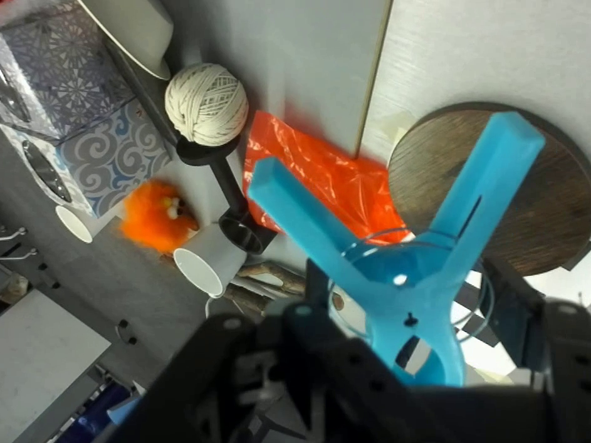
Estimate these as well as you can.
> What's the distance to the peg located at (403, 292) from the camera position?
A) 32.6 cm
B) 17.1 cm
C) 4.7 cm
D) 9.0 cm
B)
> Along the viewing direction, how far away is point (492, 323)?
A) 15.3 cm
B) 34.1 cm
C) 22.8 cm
A)
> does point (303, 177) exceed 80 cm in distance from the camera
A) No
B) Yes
A)
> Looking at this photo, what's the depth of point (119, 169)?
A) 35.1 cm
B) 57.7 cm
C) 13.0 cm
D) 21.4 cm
B)
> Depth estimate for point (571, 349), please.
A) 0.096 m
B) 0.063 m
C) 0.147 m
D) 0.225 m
A)
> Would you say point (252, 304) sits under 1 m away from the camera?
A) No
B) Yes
B)
